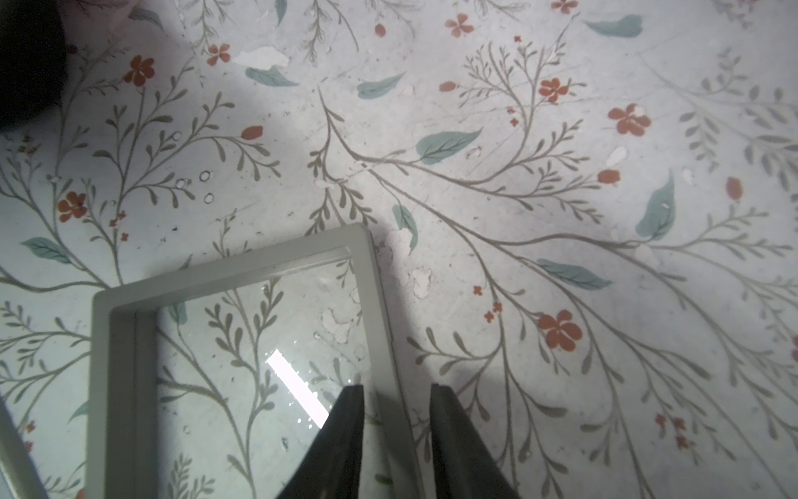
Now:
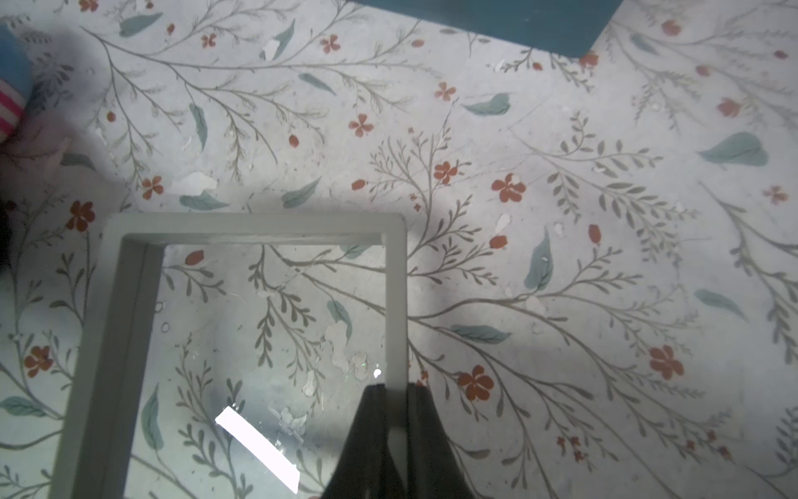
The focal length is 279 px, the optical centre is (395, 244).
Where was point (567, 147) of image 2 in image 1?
[709, 85]
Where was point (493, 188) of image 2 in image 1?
[610, 117]
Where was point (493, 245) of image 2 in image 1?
[601, 178]
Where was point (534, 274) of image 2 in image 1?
[649, 220]
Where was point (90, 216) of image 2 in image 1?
[149, 72]
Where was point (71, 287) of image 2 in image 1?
[118, 140]
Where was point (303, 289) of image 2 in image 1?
[367, 186]
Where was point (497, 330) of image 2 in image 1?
[595, 275]
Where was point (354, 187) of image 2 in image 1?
[442, 89]
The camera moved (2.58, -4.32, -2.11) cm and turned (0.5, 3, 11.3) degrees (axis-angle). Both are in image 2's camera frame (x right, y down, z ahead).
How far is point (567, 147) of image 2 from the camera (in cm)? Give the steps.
Match in image 1: (709, 85)
Lens distortion: small, but non-square pixels can throw off triangulation
Depth ≈ 15.9 cm
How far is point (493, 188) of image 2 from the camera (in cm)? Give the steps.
Match in image 1: (610, 117)
Lens distortion: small, but non-square pixels can throw off triangulation
Depth ≈ 15.7 cm
